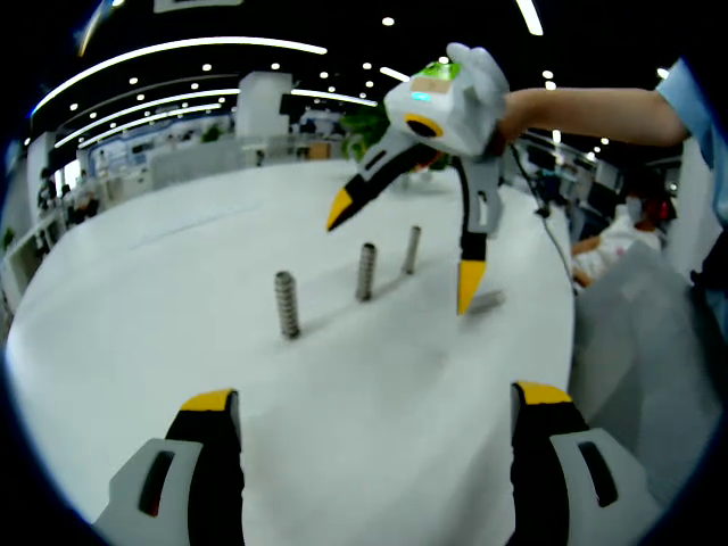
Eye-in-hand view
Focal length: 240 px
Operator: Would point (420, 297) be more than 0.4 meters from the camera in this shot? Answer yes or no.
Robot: no
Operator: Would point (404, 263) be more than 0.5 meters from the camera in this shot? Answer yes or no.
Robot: no
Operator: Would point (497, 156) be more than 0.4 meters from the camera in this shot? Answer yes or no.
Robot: no
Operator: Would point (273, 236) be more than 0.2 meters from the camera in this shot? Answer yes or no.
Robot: yes
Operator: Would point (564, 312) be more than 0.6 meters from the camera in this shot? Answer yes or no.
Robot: no
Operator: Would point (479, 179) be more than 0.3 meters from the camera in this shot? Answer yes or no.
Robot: no
